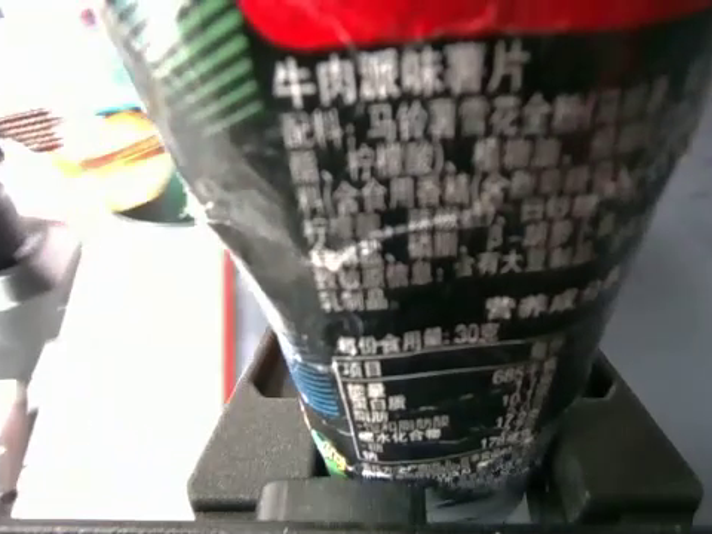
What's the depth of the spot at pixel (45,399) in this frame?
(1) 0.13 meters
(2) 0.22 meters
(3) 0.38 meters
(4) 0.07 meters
(3) 0.38 meters
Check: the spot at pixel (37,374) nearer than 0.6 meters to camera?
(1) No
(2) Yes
(2) Yes
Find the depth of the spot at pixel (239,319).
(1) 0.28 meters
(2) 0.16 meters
(1) 0.28 meters
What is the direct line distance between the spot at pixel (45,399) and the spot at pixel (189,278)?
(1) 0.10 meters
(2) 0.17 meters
(2) 0.17 meters
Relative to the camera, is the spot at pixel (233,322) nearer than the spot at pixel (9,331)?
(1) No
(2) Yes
(2) Yes
